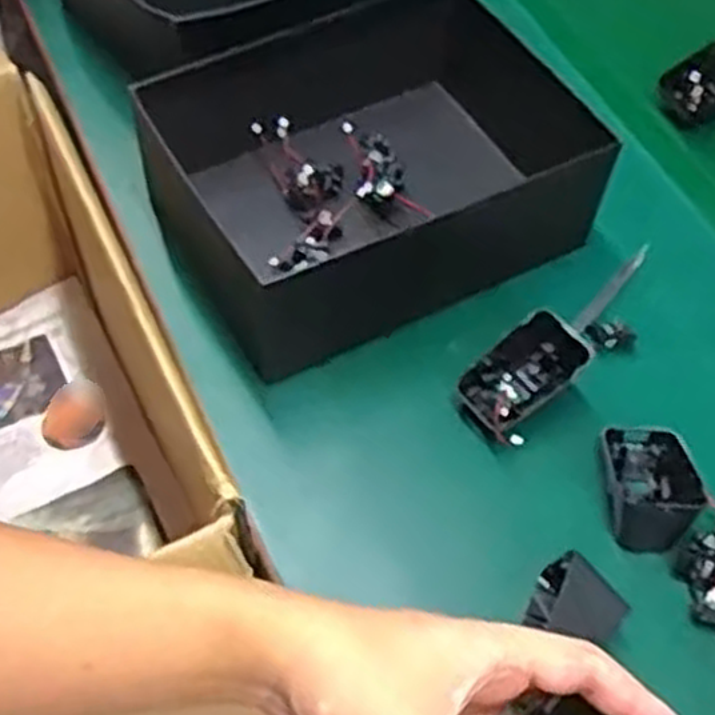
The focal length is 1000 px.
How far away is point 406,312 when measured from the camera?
606 millimetres

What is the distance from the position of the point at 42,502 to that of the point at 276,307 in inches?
11.28

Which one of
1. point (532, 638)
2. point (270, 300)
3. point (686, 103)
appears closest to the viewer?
point (532, 638)

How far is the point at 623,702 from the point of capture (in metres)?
0.401

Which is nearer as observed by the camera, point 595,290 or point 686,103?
point 595,290

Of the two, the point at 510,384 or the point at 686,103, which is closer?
the point at 510,384

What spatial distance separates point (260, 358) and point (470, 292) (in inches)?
5.75

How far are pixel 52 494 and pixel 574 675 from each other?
1.444ft

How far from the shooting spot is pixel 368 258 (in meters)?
0.547

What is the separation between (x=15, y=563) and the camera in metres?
0.392

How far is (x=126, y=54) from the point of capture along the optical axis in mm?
777

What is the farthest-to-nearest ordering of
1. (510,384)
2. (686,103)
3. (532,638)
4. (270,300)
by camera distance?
(686,103)
(510,384)
(270,300)
(532,638)

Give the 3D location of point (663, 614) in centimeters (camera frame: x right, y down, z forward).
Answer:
(15.6, 13.3, 51.7)

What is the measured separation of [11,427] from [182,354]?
0.722 feet

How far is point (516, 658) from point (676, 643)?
0.150 metres

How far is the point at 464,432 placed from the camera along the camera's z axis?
22.89 inches

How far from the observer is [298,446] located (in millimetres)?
574

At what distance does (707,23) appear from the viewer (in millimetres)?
771

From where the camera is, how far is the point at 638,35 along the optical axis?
76.7 centimetres

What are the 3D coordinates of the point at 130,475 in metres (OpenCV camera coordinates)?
(-0.169, 0.088, 0.723)

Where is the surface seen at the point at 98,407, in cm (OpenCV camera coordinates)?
(-19.9, 3.9, 74.8)

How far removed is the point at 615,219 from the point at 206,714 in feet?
1.338

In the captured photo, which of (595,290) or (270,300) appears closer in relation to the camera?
(270,300)
